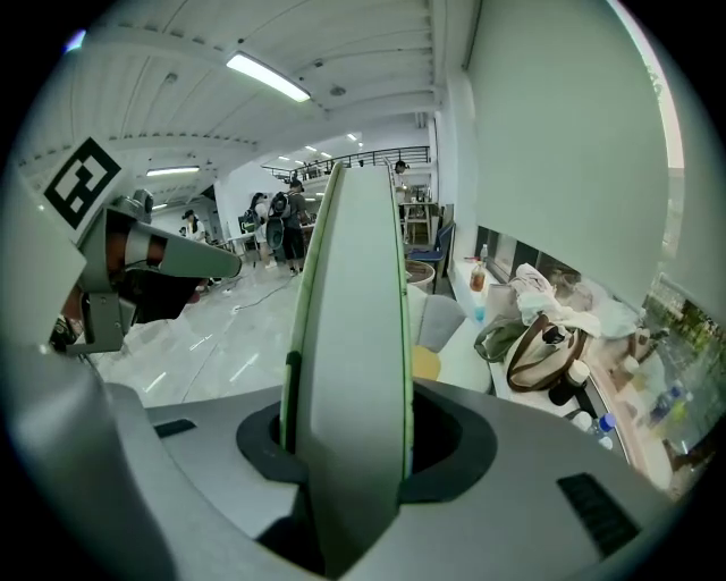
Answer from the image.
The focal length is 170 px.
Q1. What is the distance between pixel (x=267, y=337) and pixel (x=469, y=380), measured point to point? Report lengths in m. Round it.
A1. Just about 1.6 meters.

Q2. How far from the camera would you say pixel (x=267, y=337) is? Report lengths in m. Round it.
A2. Roughly 1.5 meters from the viewpoint.

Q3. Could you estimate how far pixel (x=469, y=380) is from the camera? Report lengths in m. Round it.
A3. About 0.6 meters.

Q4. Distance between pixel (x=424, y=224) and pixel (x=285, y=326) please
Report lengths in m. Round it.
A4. My estimate is 2.9 meters.

